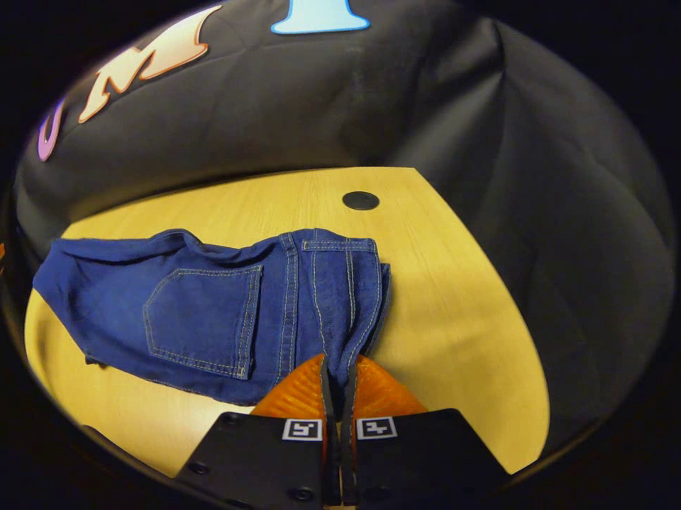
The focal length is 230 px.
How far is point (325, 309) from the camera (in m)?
0.166
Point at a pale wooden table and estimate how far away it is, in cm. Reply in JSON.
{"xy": [451, 312], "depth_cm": 19.7}
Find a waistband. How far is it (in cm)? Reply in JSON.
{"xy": [339, 246], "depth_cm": 21.0}
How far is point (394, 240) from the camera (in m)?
0.275
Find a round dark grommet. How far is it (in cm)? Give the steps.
Pixel: (360, 200)
Opposite edges: (342, 200), (379, 200)
Apparent size = 379 - 342 = 37 px
Real size ≈ 5.6 cm
Depth = focal length · real size / apparent size = 230 · 5.6 / 37 = 34.8 cm
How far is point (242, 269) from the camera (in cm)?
21.0
